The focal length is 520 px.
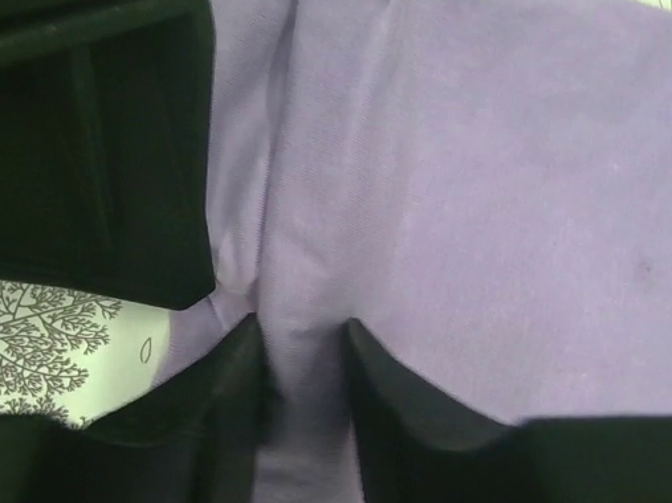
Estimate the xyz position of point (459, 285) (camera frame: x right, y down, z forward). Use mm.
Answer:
(37, 10, 159)

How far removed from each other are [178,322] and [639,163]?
0.508 ft

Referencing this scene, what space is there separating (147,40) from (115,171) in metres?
0.024

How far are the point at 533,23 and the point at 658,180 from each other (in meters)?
0.067

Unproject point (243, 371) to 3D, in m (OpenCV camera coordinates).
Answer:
(-0.019, 0.024, 0.103)

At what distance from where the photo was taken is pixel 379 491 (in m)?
0.072

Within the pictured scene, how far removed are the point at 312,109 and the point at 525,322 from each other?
91mm

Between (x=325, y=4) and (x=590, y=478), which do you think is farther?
(x=325, y=4)

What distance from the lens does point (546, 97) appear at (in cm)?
16.5

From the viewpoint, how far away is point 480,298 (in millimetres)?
160

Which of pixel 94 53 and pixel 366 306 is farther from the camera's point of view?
pixel 366 306

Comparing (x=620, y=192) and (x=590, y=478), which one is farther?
(x=620, y=192)

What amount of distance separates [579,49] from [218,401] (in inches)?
5.98

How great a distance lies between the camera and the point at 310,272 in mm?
145

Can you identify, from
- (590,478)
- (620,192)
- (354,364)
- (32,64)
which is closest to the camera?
(590,478)

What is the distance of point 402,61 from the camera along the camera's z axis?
0.152 meters

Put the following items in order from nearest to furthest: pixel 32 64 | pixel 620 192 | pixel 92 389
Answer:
pixel 32 64, pixel 92 389, pixel 620 192

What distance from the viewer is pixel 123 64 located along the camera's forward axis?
0.086m

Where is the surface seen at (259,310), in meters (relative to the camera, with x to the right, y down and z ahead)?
(-0.022, 0.017, 0.145)

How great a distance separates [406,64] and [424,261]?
5.8 cm

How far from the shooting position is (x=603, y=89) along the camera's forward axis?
0.553 ft

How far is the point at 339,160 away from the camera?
0.480ft

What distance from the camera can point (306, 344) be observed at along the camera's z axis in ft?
0.470
